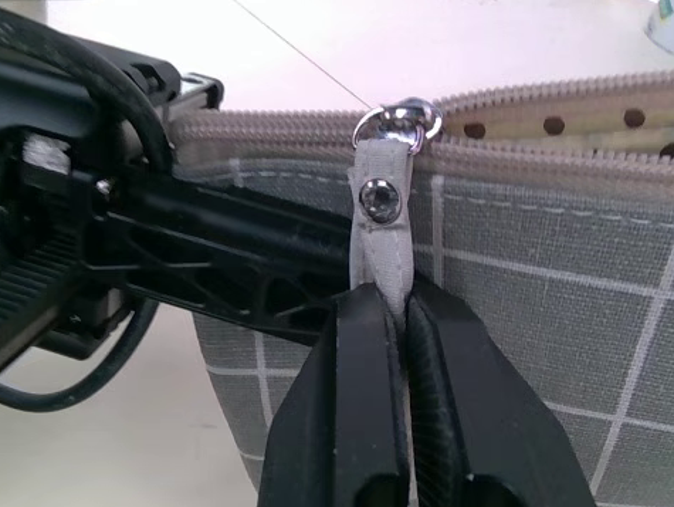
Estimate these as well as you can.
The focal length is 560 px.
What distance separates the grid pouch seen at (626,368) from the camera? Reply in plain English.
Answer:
Depth: 10.5 cm.
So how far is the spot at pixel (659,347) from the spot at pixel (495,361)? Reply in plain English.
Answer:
I'd say 4.9 cm.
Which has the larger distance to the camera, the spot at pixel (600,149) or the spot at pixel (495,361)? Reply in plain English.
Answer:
The spot at pixel (600,149) is deeper.
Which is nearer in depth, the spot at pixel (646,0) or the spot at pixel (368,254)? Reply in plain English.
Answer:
The spot at pixel (368,254) is in front.
